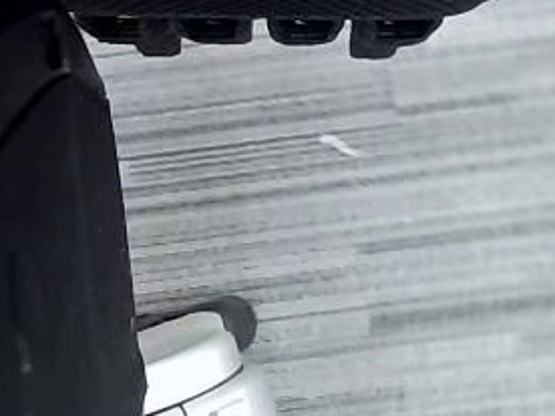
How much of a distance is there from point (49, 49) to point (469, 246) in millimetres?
606

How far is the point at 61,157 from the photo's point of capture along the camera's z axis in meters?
0.066

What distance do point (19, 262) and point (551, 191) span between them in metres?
0.650

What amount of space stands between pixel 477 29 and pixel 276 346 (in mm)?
394

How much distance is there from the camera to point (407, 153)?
0.644m

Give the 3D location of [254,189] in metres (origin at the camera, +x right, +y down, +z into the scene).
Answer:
(-0.025, -0.018, 0.636)

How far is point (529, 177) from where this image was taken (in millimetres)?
641

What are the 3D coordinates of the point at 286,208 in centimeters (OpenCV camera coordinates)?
(0.8, 0.0, 63.3)

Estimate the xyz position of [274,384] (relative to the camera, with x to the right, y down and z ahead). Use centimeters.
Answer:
(-0.5, 16.9, 60.3)

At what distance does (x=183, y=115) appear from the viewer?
25.58 inches

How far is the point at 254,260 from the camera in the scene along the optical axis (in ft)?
2.046

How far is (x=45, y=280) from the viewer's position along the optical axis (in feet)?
0.208

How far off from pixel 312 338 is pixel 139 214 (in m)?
0.215

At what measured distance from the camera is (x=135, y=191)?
2.084 ft

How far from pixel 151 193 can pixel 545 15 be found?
45.8 cm

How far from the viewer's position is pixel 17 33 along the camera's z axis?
0.185 ft

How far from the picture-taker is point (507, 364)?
61.0 cm
